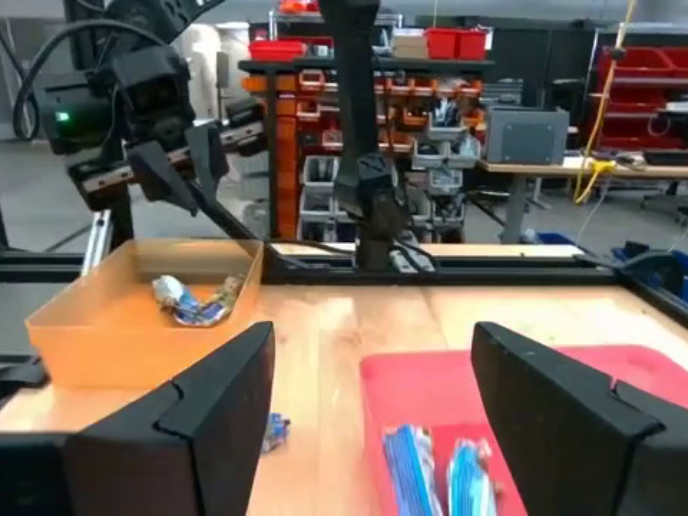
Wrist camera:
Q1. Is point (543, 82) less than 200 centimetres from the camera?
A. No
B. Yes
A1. A

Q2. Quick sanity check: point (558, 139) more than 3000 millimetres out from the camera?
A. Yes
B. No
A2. B

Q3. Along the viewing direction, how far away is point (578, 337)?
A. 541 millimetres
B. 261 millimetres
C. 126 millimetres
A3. A

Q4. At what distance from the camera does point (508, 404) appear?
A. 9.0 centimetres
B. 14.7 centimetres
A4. A

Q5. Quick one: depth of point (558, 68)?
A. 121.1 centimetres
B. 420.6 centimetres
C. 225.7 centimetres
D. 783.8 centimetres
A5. B

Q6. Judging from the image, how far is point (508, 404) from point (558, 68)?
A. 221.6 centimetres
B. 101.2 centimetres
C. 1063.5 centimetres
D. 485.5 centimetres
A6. D

